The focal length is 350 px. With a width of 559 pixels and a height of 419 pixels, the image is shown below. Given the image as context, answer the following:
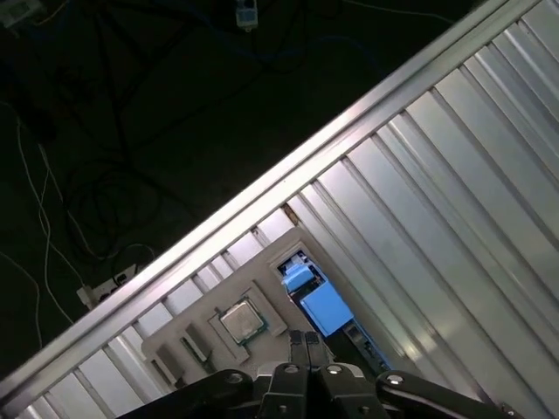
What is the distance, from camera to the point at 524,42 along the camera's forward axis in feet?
1.20

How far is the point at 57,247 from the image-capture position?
120.3cm

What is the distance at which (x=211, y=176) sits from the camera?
119.6 centimetres

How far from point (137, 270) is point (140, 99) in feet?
1.96

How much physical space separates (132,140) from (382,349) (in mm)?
1121

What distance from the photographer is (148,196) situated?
47.13 inches

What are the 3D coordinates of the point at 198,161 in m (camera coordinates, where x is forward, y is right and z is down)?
(1.198, -0.280, -0.184)

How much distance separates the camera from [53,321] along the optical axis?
47.08 inches

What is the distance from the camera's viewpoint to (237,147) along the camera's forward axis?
3.933 ft

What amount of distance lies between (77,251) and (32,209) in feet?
0.72

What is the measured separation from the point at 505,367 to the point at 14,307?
4.776ft

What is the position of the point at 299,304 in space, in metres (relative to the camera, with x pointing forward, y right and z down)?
(0.203, 0.012, 0.053)

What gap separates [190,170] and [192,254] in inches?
34.77

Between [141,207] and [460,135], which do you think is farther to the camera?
[141,207]

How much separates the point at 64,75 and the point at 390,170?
1.29 meters

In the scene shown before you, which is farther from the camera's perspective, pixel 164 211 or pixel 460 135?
pixel 164 211

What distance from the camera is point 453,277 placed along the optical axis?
360 mm

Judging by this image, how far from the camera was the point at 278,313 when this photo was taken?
0.34 m

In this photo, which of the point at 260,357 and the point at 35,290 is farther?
the point at 35,290

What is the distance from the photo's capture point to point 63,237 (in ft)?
3.94

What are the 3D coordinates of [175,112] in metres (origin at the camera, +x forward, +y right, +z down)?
(1.201, -0.364, -0.356)
